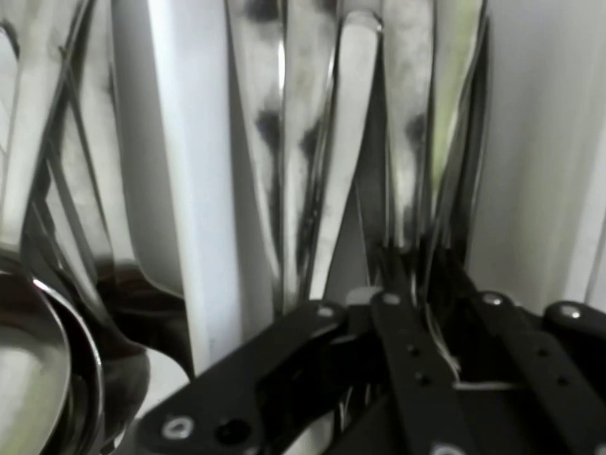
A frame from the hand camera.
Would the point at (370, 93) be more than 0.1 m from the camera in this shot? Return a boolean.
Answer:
true
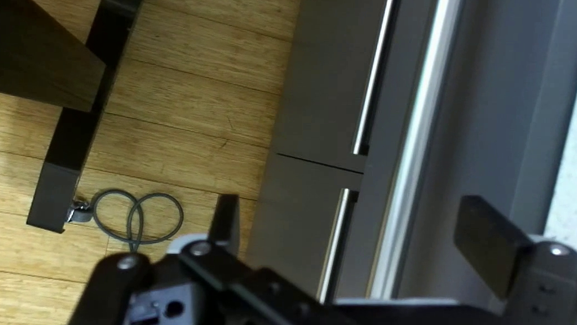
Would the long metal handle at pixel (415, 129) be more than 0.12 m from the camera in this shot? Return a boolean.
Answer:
true
